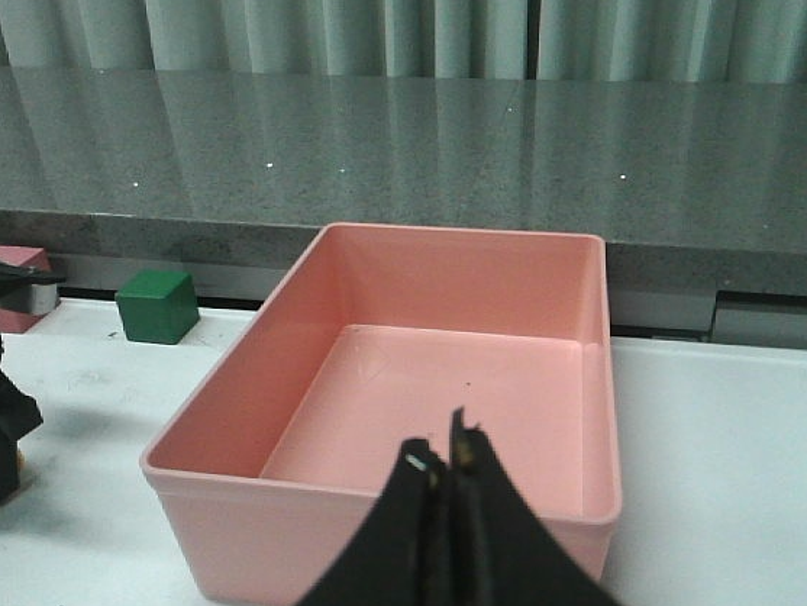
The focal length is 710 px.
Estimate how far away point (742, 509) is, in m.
0.46
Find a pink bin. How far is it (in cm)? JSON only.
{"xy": [394, 326], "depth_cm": 65.2}
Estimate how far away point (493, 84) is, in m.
1.12
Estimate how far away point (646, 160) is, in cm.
79.0
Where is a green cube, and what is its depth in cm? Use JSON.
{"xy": [158, 310], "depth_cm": 63.0}
